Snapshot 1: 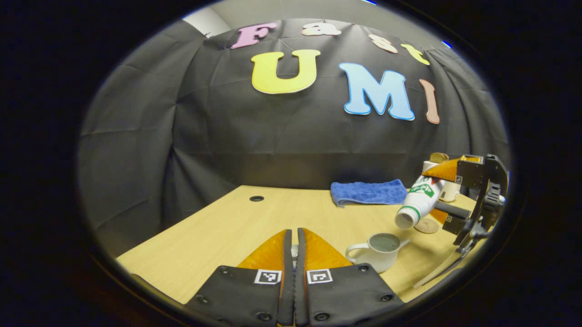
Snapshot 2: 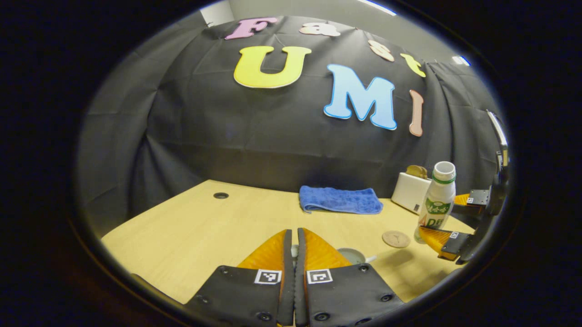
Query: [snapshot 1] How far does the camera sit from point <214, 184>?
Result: ~70.0 cm
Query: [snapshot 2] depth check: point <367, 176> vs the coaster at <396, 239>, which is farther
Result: point <367, 176>
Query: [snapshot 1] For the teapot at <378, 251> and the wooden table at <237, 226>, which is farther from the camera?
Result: the wooden table
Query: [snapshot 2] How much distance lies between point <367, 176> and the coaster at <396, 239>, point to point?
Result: ~40.2 cm
